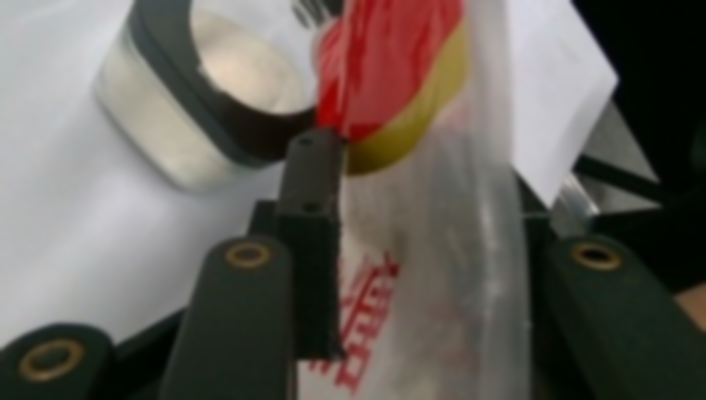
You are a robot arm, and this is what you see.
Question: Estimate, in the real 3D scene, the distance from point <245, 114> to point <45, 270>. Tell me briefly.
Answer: The vector from point <245, 114> to point <45, 270> has a length of 10.7 centimeters.

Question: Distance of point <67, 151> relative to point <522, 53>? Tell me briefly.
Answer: The Euclidean distance from point <522, 53> to point <67, 151> measures 30.7 centimeters.

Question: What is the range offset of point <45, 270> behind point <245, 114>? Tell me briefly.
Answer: In this image, point <45, 270> is behind point <245, 114> by roughly 3.4 centimeters.

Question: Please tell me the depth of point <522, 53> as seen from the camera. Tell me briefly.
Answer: Along the camera's viewing axis, point <522, 53> is 38.6 centimeters out.

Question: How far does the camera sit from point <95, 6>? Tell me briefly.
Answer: The distance from the camera to point <95, 6> is 22.6 centimeters.

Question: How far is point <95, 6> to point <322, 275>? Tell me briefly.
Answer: The straight-line distance between point <95, 6> and point <322, 275> is 20.5 centimeters.

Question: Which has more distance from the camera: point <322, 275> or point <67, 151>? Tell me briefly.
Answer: Measured from the camera, the farther of point <67, 151> and point <322, 275> is point <67, 151>.

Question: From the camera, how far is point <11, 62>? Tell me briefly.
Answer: The distance between the lens and point <11, 62> is 20.6 centimeters.

